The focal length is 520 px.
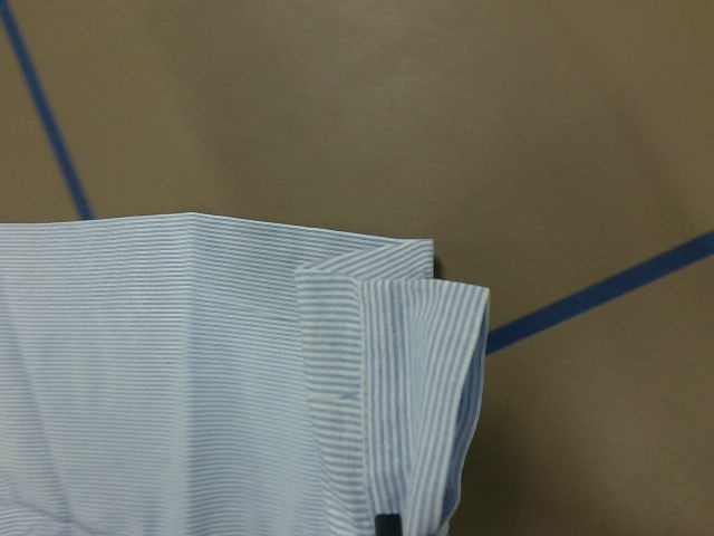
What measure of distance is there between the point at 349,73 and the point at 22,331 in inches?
9.85

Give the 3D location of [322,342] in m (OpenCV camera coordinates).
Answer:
(-0.018, 0.038, 0.258)

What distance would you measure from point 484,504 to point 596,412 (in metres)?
0.070

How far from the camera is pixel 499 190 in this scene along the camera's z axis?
0.253 m

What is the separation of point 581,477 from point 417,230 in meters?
0.140

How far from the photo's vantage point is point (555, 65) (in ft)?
0.820

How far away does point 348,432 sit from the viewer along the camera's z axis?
0.240 m

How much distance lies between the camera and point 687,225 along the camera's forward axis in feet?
0.767

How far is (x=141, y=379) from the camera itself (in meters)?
0.294

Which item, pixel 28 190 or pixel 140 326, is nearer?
pixel 140 326

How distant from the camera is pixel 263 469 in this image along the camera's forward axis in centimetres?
27.7

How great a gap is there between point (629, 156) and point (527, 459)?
151 millimetres

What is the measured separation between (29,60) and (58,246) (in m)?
0.124

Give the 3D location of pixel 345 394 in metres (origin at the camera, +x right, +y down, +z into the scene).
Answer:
(-0.006, 0.061, 0.246)

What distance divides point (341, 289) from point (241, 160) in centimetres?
9.4

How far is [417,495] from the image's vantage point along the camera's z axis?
208 mm

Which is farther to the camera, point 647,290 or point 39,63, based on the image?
point 39,63

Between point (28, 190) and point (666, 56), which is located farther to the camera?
point (28, 190)

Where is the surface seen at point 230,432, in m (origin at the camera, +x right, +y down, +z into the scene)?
(-0.070, 0.091, 0.282)

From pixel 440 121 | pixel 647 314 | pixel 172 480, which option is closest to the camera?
pixel 647 314

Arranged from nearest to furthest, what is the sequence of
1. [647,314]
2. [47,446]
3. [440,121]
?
1. [647,314]
2. [440,121]
3. [47,446]

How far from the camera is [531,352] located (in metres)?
0.248

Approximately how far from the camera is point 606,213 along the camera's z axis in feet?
0.793
